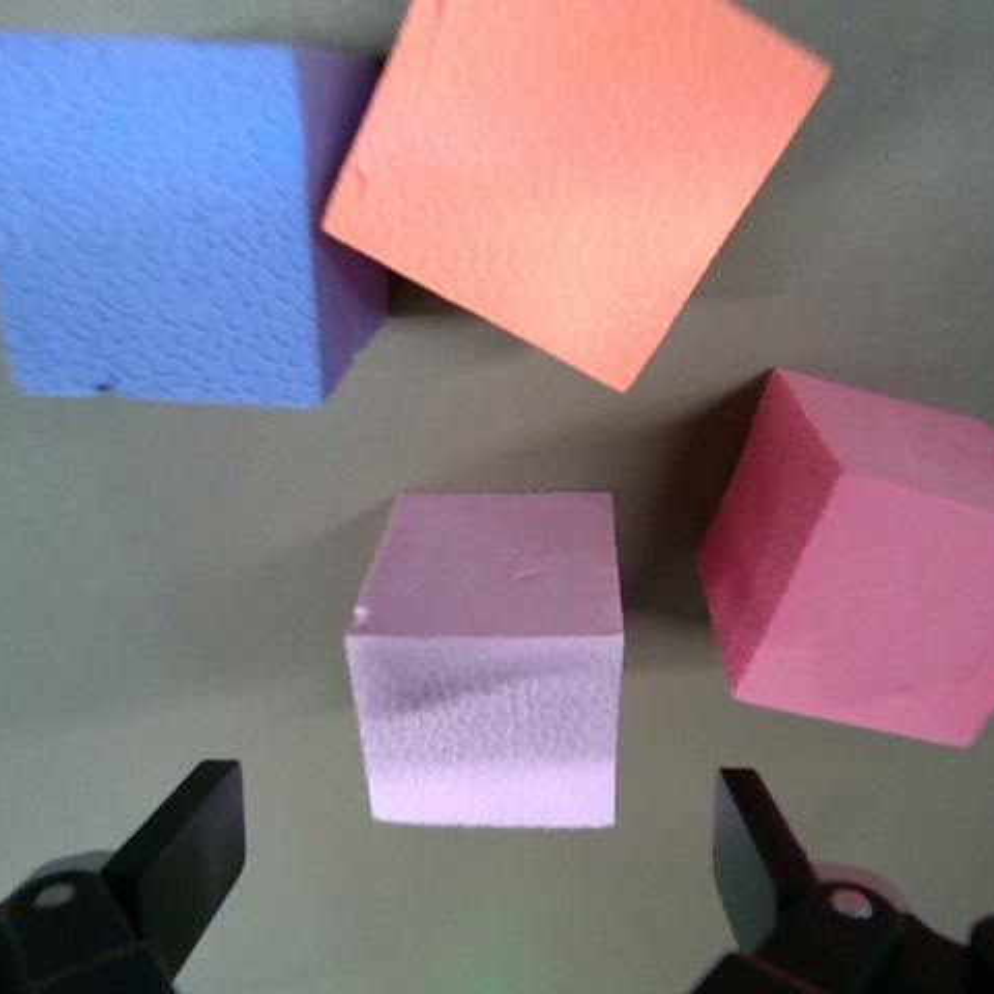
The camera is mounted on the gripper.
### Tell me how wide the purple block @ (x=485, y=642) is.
About 59 mm.

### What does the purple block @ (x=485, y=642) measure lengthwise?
About 84 mm.

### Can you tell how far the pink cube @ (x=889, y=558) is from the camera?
About 162 mm.

